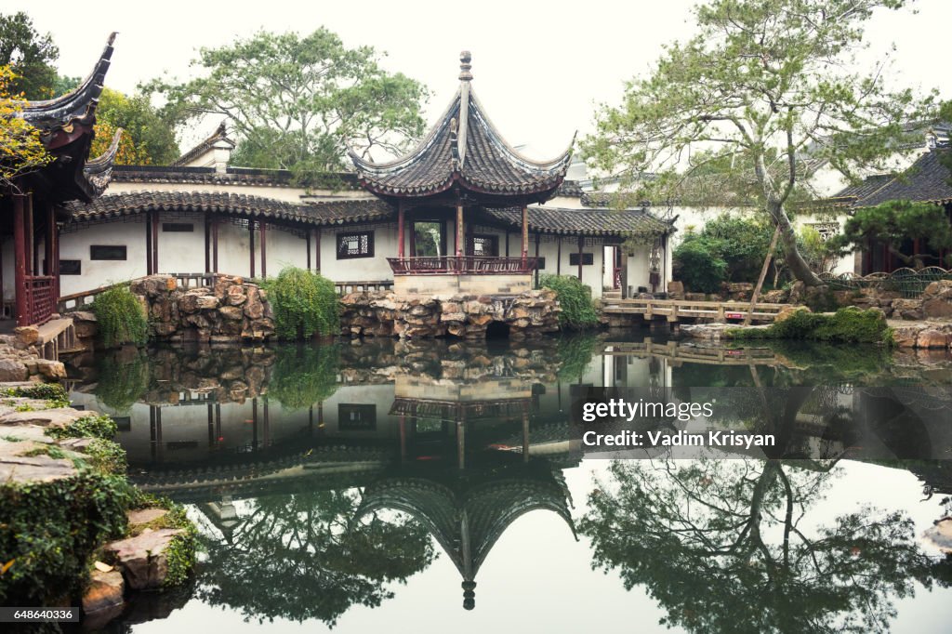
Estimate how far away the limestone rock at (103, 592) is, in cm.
428.5
